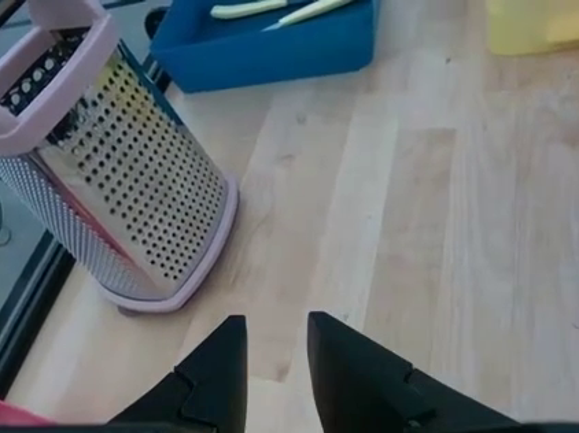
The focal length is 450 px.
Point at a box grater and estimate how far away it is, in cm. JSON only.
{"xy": [70, 124], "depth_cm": 26.1}
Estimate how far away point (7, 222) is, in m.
2.14
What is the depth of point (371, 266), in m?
0.35
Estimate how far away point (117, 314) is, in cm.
42.1
